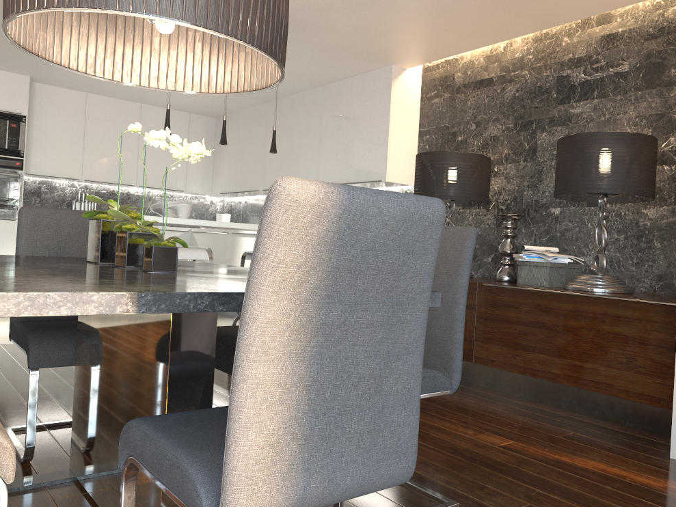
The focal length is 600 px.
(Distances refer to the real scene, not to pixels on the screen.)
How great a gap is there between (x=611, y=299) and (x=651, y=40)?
1.80 m

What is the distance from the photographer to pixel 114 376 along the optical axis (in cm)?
189

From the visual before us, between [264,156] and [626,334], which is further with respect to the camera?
[264,156]

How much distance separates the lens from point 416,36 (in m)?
4.53

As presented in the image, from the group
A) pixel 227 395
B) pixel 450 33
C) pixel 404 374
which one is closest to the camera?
pixel 404 374

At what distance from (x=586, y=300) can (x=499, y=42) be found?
2.25 m

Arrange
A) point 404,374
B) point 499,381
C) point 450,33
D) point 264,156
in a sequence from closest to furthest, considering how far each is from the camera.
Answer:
point 404,374, point 499,381, point 450,33, point 264,156

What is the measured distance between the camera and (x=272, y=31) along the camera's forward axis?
5.92ft

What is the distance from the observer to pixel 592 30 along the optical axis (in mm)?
4034

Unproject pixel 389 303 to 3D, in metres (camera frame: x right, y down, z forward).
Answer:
(0.09, 0.09, 1.07)

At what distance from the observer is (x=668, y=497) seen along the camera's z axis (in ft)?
7.00

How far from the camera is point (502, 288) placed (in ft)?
12.2

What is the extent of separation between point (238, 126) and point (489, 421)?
5622 millimetres

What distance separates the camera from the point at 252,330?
938 mm

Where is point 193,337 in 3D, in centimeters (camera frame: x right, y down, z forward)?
(-36, 21, 157)

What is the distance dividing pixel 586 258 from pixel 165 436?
3.50m

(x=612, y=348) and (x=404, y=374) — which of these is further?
(x=612, y=348)

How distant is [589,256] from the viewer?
399 cm

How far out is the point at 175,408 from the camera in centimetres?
155

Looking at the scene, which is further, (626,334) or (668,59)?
(668,59)

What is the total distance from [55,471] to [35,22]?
1.53 m

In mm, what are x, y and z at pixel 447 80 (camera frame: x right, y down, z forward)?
(958, -1518, 5190)

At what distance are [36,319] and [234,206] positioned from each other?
5781 millimetres
